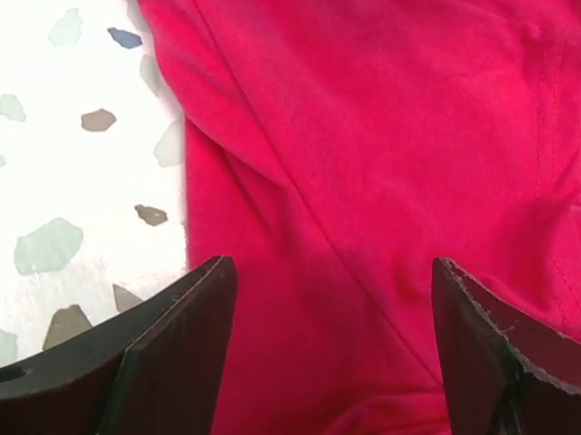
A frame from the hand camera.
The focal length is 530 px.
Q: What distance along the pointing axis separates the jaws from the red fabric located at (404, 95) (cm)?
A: 8.5 centimeters
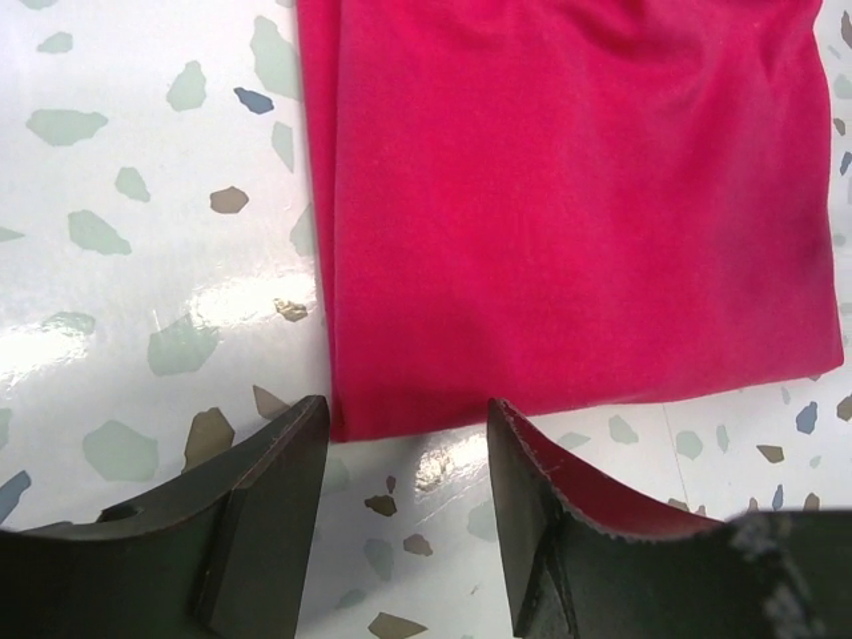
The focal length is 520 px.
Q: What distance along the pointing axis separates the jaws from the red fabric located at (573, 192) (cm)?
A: 7.3 centimeters
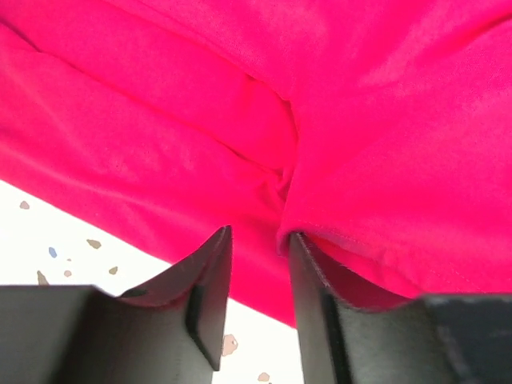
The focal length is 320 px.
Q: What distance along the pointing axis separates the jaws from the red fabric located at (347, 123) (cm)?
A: 5.0 centimeters
